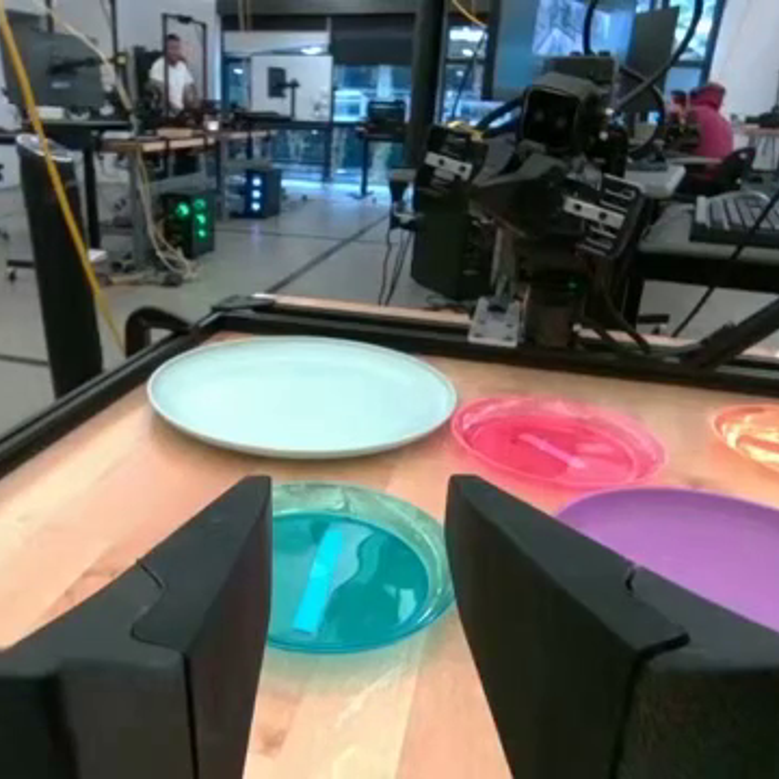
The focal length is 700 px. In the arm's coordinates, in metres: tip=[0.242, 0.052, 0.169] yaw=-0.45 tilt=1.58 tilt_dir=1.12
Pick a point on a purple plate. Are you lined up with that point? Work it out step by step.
Purple plate: pixel (762, 561)
Spot straight below the gripper: below the image
Offset right in the image ~ 0.269 m
Offset up in the image ~ 0.260 m
Image right, in the arm's axes = (cos(yaw), sin(yaw)) = (cos(-0.45), sin(-0.45)) = (0.900, -0.435)
Image up, in the arm's axes = (-sin(yaw), cos(yaw)) = (0.435, 0.900)
Move = offset right * image right + offset up * image up = 0.269 * (0.900, -0.435) + 0.260 * (0.435, 0.900) = (0.355, 0.117) m
Target = tip + move = (0.242, 0.052) + (0.355, 0.117) = (0.597, 0.169) m
Distance to move = sqrt(0.355**2 + 0.117**2) = 0.374 m
Lined up (within 0.02 m)? 0.374 >= 0.02, so no
